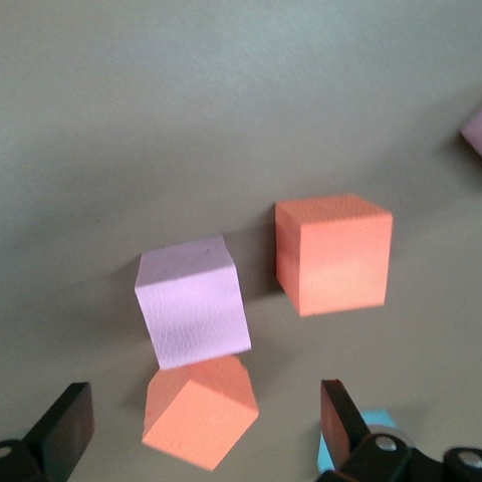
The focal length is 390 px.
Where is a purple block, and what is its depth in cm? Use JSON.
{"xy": [187, 286], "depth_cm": 23.0}
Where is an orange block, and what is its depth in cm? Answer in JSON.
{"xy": [334, 238], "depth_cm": 23.9}
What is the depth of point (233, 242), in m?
0.292
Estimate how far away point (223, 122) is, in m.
0.261
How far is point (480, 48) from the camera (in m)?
0.269
